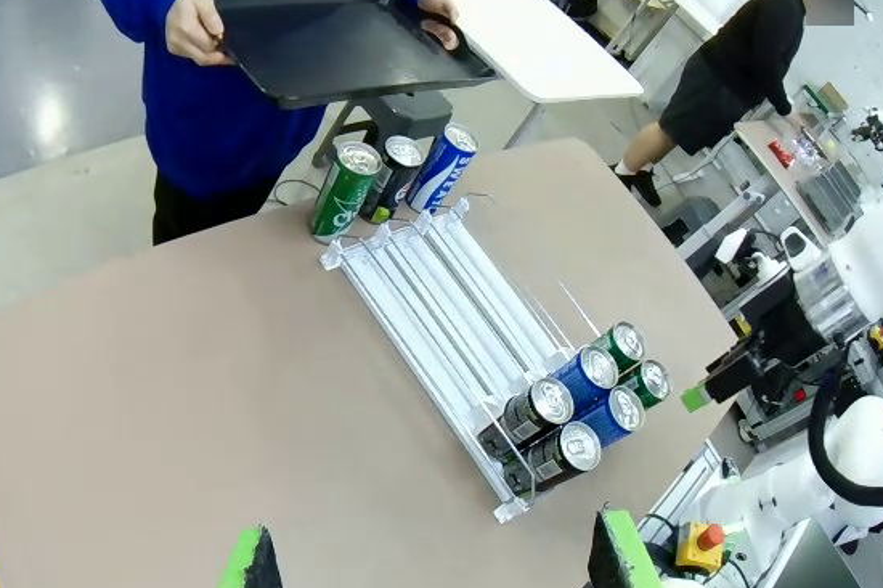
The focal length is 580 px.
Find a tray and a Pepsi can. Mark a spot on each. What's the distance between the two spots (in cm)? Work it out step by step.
Tray: pixel (315, 45), depth ~ 64.3 cm
Pepsi can: pixel (590, 375), depth ~ 58.8 cm
Offset across the image ~ 50.7 cm
Depth offset = 64.3 - 58.8 = 5.5 cm
Distance = sqrt(offset across the image**2 + depth offset**2) = sqrt(50.7**2 + 5.5**2) = 51.0 cm
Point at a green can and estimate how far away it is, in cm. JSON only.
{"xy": [651, 379], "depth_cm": 62.3}
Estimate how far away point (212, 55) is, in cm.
56.5
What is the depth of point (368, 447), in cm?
61.2
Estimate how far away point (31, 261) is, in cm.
143.2
